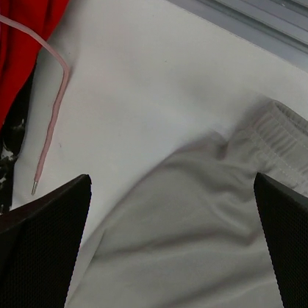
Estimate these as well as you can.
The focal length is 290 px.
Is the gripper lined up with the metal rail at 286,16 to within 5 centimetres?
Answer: nope
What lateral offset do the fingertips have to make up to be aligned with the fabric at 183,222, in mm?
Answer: right 11 millimetres
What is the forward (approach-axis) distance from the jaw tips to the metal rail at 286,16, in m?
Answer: 0.18 metres
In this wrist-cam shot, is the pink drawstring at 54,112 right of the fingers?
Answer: nope
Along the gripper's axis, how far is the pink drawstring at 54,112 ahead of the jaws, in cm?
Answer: 14 centimetres
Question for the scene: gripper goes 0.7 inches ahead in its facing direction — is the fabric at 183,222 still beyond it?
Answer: yep
